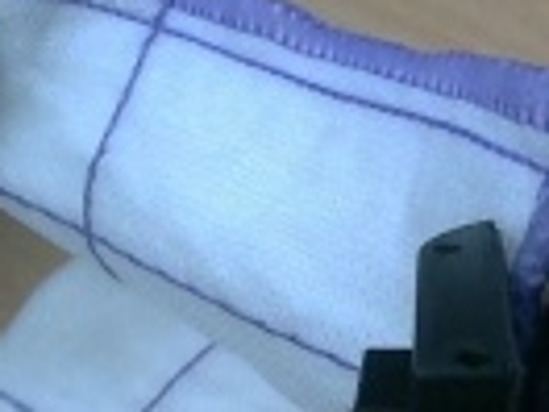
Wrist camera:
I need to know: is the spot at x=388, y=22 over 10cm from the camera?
yep
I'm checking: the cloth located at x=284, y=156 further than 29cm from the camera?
nope
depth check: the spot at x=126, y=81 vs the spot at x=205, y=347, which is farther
the spot at x=205, y=347
